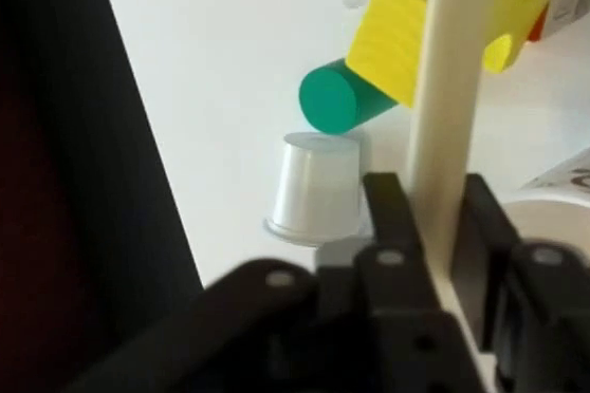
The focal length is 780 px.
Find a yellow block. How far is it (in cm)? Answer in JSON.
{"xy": [384, 34], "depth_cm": 21.8}
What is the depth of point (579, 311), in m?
0.106
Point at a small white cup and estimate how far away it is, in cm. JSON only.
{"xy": [316, 187], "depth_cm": 37.7}
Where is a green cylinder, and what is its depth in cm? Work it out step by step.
Position in the image: (331, 99)
Opposite edges: (325, 64), (357, 126)
Span in the image = √((357 − 325)² + (126 − 64)²) = 70 px
Physical span ≈ 2.8 cm
Depth = focal length × physical span ÷ span in the image = 780 × 2.8 ÷ 70 = 31.2 cm
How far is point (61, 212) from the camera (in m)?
1.133
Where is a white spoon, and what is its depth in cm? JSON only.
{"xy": [457, 24], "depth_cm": 15.2}
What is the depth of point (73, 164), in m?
1.057
